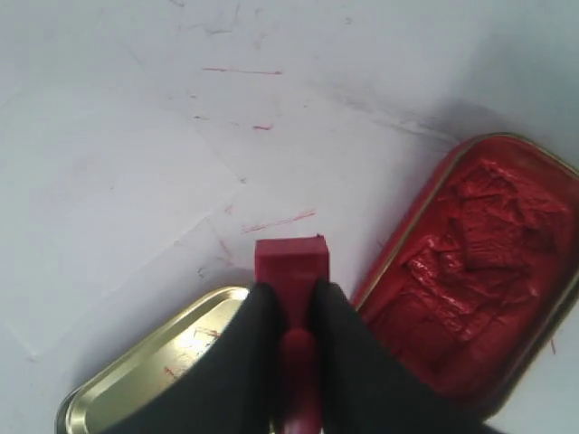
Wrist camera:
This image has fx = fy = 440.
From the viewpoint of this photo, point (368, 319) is 8.6 in away.
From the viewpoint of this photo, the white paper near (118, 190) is 8.9 in away.
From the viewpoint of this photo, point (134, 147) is 8.9 in away.
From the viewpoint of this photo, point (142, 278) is 9.0 in away.
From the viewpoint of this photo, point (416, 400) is 2.6 in away.
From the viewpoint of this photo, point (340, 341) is 3.4 in away.
